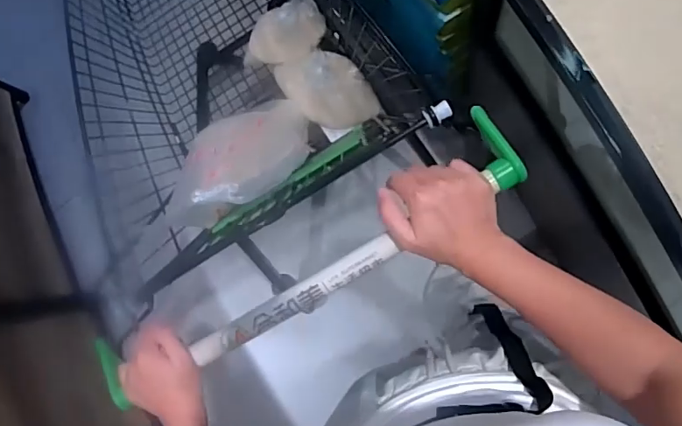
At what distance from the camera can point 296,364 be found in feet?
5.092

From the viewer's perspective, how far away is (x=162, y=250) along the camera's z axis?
35.46 inches

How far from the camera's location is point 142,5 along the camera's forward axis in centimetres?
114.2

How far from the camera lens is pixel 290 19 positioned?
3.179ft

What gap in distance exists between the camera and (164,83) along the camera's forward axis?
112.0 centimetres

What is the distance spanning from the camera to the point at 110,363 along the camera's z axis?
589mm

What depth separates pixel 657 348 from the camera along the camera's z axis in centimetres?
35.6

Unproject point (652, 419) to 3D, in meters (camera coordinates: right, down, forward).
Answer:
(0.248, 0.180, 0.370)

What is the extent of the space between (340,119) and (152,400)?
700mm

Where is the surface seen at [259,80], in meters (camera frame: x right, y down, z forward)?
(-0.179, -0.281, 1.134)

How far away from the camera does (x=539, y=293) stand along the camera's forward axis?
44.8cm

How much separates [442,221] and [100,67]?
0.711 m

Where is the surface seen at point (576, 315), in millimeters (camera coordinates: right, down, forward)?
(193, 90, 415)

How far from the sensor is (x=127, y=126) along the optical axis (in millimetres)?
929
